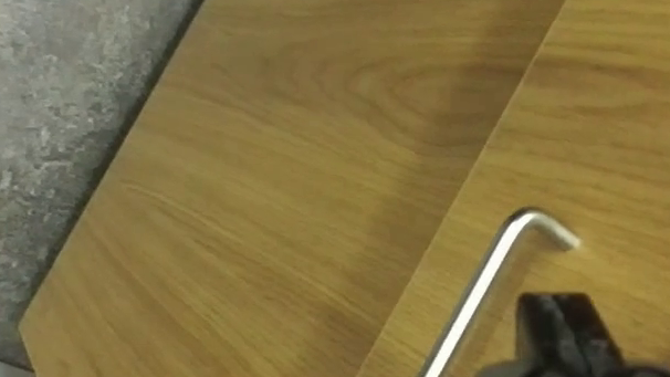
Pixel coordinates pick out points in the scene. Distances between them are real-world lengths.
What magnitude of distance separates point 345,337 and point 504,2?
19.3 cm

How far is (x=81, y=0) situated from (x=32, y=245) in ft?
0.92

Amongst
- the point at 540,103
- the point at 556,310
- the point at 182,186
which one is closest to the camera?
the point at 556,310

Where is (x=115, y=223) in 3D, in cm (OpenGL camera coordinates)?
(-20.2, -3.4, -77.1)

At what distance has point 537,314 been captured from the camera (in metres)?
0.15

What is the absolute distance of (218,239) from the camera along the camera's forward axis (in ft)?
1.89

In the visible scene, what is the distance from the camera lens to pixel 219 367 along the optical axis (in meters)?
0.49

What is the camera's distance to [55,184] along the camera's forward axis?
0.95 m

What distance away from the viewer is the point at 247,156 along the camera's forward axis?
1.982ft

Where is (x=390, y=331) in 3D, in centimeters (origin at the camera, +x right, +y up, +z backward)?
(2.5, -6.4, -35.9)

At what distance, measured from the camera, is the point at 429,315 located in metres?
0.34

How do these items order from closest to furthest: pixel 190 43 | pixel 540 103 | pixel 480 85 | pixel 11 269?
pixel 540 103 < pixel 480 85 < pixel 190 43 < pixel 11 269

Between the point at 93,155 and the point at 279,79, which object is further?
the point at 93,155

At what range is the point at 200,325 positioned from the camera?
1.761 ft

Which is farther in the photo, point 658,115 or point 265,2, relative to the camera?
point 265,2

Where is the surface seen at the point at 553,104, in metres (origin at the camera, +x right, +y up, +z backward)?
(0.092, 0.035, -0.338)

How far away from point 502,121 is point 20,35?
698 mm

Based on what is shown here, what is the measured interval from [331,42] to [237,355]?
0.757 ft

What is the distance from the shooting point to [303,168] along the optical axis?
52.5 centimetres

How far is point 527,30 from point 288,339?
0.21 metres

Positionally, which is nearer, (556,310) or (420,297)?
(556,310)

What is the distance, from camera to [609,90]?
1.039 feet
